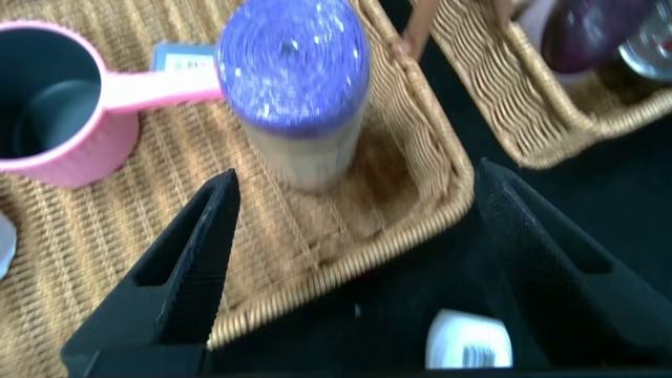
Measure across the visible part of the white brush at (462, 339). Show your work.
Actual span ≈ 4.7 cm
Edge pixels: (426, 339), (509, 339)
Span in the image = 509 − 426 = 83 px
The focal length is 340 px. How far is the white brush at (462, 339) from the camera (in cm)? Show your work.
Distance from the camera = focal length × actual span ÷ span in the image = 340 × 4.7 ÷ 83 = 19.3 cm
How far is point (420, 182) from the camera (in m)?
0.219
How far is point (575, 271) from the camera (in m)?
0.076
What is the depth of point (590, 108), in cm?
25.5
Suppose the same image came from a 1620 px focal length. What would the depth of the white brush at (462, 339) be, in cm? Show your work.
Distance from the camera = focal length × actual span ÷ span in the image = 1620 × 4.7 ÷ 83 = 91.7 cm
